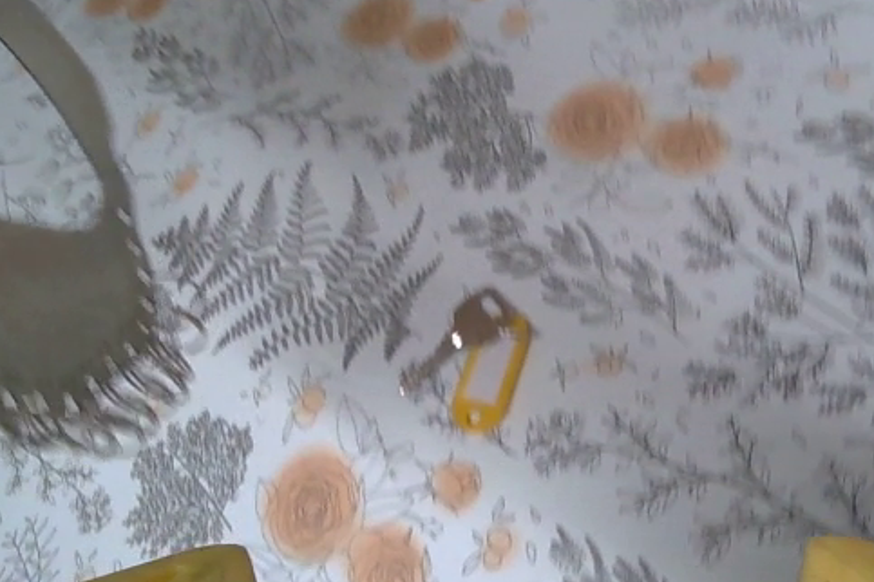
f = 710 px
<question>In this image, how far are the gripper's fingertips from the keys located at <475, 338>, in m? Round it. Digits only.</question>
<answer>0.19</answer>
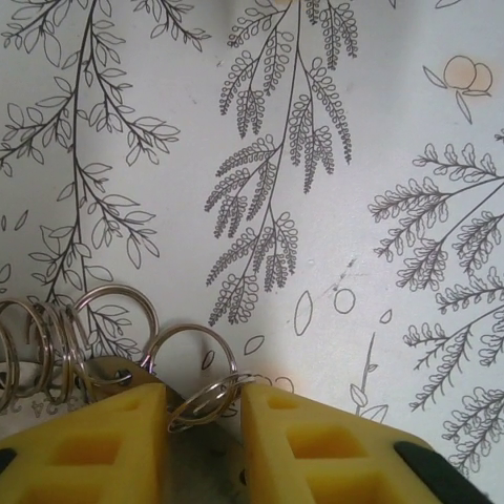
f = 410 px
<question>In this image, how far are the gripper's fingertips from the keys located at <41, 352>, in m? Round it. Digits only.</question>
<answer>0.04</answer>
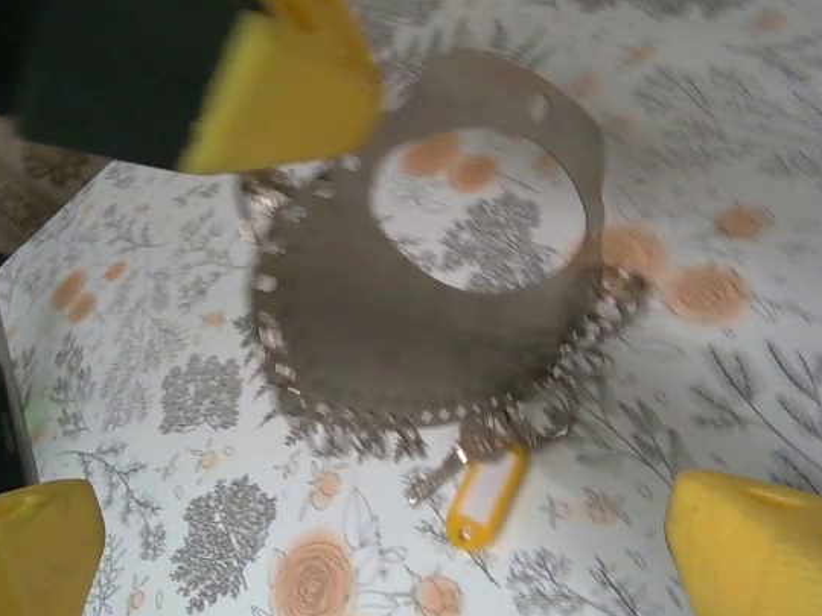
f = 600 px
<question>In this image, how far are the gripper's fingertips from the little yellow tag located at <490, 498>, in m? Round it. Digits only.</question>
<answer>0.16</answer>
